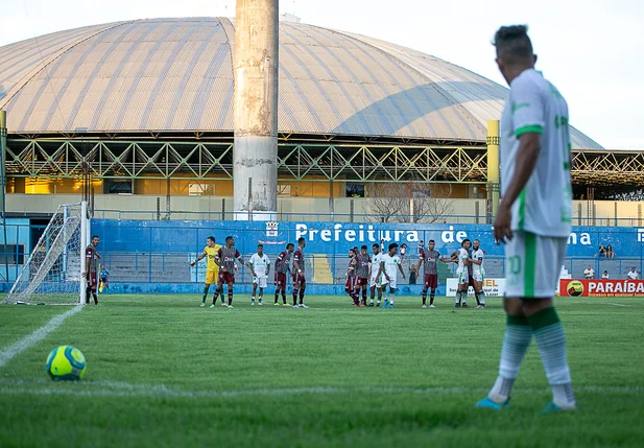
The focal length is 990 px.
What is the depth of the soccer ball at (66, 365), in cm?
833.6
